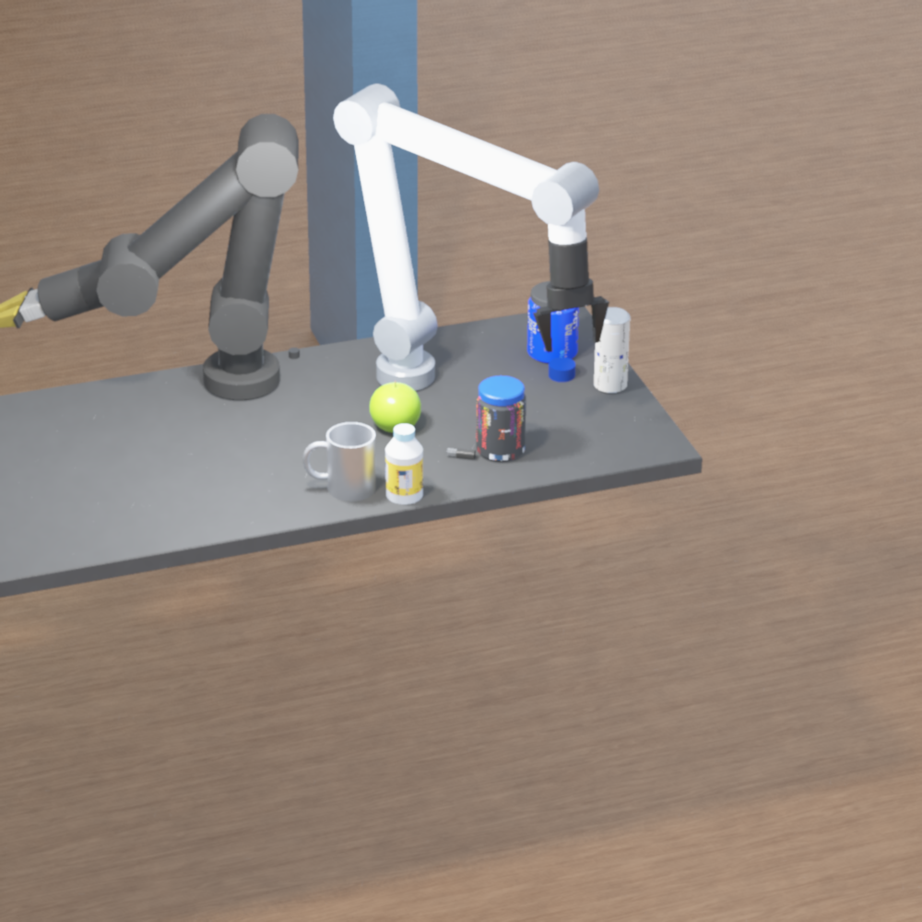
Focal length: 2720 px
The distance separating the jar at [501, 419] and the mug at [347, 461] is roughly 0.26 m.
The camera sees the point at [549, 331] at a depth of 4.16 m.
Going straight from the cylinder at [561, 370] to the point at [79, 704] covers 1.25 m.
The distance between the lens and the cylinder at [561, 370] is 4.40 m.
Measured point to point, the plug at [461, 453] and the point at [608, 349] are 0.32 m apart.
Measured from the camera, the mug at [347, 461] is 4.07 m away.
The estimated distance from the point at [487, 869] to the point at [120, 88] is 3.37 m.
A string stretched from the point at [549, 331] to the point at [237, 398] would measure 0.54 m.
